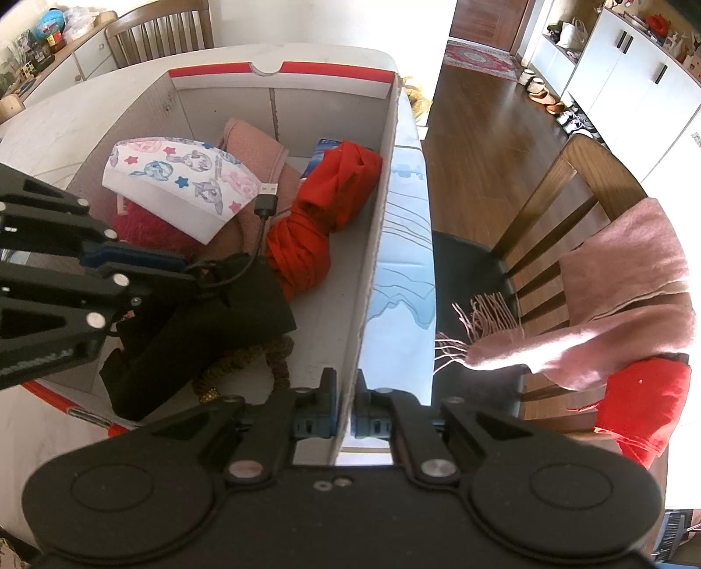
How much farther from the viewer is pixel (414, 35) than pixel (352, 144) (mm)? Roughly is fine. 680 mm
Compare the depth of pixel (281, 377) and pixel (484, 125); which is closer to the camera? pixel (281, 377)
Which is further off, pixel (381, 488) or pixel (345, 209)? pixel (345, 209)
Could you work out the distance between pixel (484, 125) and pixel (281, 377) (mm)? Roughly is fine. 1822 mm
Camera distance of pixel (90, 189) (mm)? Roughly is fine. 174 mm
